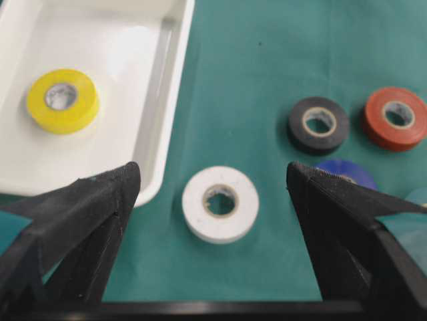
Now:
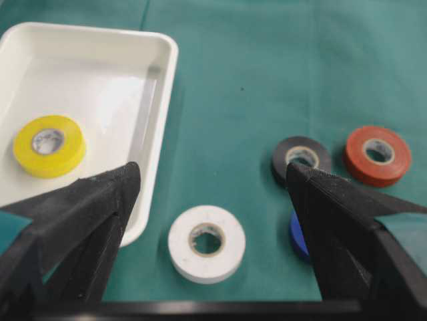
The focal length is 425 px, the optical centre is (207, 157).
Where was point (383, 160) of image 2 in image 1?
[403, 123]
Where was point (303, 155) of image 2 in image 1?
[320, 116]
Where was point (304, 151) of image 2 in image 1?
[322, 112]
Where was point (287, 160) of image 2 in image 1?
[303, 122]
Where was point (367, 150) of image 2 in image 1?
[387, 112]
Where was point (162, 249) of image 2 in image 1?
[176, 207]
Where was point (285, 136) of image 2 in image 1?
[303, 95]
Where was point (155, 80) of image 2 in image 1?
[170, 32]
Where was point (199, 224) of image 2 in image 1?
[213, 185]
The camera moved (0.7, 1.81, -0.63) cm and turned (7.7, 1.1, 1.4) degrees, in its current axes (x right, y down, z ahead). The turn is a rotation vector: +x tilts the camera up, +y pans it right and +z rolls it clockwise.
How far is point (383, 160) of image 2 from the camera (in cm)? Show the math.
In image 1: (403, 123)
Lens distortion: small
Corrected for the turn = (403, 123) rotated by (-7.7, -1.1, -1.4) degrees = (393, 176)
Parallax in y = 176 - 160 = 16 px
Pixels from centre = 176 - 157 = 19 px
Depth = (focal length * move down - pixels from centre * move ahead) / parallax = (425 * 1.81 - 19 * (-0.63)) / 16 = (769.25 - (-11.97)) / 16 = 781.22 / 16 = 48.8 cm
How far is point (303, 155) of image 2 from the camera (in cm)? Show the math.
In image 1: (320, 116)
Lens distortion: small
Corrected for the turn = (320, 116) rotated by (-7.7, -1.1, -1.4) degrees = (311, 171)
Parallax in y = 171 - 155 = 16 px
Pixels from centre = 171 - 157 = 14 px
Depth = (focal length * move down - pixels from centre * move ahead) / parallax = (425 * 1.81 - 14 * (-0.63)) / 16 = (769.25 - (-8.82)) / 16 = 778.07 / 16 = 48.6 cm
